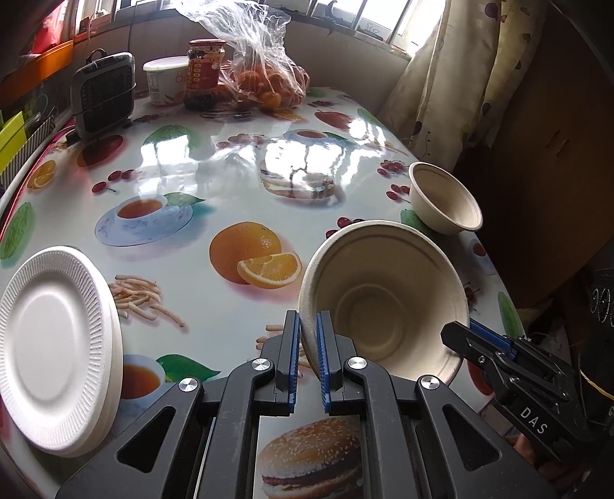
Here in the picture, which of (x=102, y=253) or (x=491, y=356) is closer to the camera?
(x=491, y=356)

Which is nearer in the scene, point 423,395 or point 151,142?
point 423,395

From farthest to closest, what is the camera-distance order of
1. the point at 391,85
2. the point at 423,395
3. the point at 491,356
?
the point at 391,85 → the point at 491,356 → the point at 423,395

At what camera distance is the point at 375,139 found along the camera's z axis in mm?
411

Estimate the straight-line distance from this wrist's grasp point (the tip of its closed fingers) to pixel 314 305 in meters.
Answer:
0.009

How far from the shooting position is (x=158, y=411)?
5.1 centimetres

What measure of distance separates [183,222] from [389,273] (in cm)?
19.1

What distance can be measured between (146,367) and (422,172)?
40.0 cm

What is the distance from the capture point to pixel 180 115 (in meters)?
0.31

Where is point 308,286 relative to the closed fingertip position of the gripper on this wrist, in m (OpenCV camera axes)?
(0.002, -0.018, 0.002)

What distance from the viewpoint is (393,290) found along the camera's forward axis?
18.8 centimetres

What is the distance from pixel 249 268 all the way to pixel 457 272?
261 mm

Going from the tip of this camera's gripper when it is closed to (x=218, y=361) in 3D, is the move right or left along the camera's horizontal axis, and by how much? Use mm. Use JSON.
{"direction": "left", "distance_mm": 61}

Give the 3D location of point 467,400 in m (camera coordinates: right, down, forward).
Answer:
(0.172, 0.152, 0.172)

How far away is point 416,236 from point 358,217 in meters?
0.11

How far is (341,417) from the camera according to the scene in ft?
0.48

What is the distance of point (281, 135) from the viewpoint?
334 millimetres

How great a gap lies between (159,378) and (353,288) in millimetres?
162

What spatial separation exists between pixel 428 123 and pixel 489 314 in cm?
50.0

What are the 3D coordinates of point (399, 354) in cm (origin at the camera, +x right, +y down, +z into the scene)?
(7.6, 7.8, 16.9)

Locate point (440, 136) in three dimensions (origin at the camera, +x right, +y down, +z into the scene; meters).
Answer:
(0.359, -0.321, 0.493)

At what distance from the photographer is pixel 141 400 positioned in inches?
4.43

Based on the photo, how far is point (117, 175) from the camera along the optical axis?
0.21 meters

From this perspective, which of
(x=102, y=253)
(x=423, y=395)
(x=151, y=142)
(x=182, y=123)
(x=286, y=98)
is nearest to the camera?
(x=423, y=395)

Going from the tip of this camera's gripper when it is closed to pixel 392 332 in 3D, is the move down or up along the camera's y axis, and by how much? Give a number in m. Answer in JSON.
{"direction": "down", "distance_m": 0.028}

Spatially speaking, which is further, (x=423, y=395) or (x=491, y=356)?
(x=491, y=356)

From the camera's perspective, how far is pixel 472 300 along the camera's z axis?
248 millimetres
